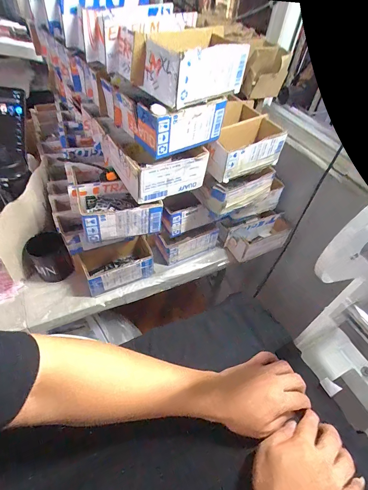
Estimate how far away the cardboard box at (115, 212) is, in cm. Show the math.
Edges: (78, 214), (162, 203)
Physical size ≈ 16.9 cm
Size in pixels = √((162 - 78)² + (214 - 203)²) = 85 px
Focal length ≈ 270 px
Distance = focal length · physical size / size in pixels = 270 · 16.9 / 85 = 53.7 cm
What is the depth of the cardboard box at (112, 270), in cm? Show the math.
Edges: (84, 275), (152, 253)
Physical size ≈ 17.2 cm
Size in pixels = √((152 - 84)² + (275 - 253)²) = 71 px
Distance = focal length · physical size / size in pixels = 270 · 17.2 / 71 = 65.4 cm
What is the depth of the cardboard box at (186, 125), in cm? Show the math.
Edges: (135, 134), (221, 129)
Physical size ≈ 15.5 cm
Size in pixels = √((221 - 135)² + (134 - 129)²) = 86 px
Distance = focal length · physical size / size in pixels = 270 · 15.5 / 86 = 48.7 cm
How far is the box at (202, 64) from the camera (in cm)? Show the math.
Edges: (144, 68), (245, 68)
Physical size ≈ 16.3 cm
Size in pixels = 245 - 144 = 101 px
Distance = focal length · physical size / size in pixels = 270 · 16.3 / 101 = 43.6 cm
